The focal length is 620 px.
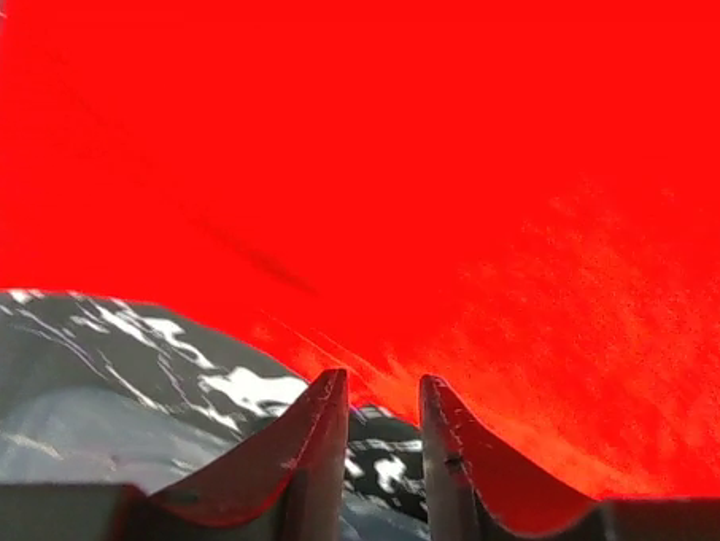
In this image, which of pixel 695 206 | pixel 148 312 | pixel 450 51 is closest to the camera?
pixel 450 51

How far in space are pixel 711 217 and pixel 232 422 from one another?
17.1 cm

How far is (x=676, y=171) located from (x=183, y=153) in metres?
0.12

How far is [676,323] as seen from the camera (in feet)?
0.60

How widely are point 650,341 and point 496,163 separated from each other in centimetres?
8.3

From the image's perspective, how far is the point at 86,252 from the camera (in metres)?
0.18

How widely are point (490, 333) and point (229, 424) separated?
0.343 feet

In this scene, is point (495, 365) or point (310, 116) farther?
point (495, 365)

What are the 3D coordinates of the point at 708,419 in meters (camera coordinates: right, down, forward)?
(0.123, 0.052, 0.209)

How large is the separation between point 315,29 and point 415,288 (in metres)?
0.08

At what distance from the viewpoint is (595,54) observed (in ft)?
0.44

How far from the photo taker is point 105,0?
0.13 meters

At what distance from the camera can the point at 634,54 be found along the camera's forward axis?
13.4cm

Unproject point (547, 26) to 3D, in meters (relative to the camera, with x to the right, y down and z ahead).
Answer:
(0.040, -0.051, 0.131)

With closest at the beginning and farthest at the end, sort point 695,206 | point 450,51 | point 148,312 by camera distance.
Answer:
point 450,51 → point 695,206 → point 148,312

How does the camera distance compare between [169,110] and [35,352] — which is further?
[35,352]

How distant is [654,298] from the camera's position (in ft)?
0.58

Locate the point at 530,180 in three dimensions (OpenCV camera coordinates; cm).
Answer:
(4.3, -2.2, 15.5)

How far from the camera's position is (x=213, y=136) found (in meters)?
0.15

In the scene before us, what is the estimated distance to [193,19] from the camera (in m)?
0.14

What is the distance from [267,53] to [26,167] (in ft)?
0.23

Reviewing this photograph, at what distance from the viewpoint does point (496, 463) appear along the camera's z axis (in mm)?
88

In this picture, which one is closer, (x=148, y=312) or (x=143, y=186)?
(x=143, y=186)
